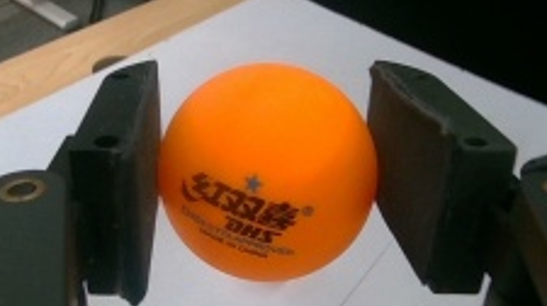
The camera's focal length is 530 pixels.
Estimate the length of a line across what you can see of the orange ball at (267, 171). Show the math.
True size ≈ 4.5 cm
Opposite edges: (267, 64), (267, 280)
Apparent size = 280 - 64 = 216 px
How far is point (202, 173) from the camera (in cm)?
10.2
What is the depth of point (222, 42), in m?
0.562
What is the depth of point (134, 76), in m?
0.107
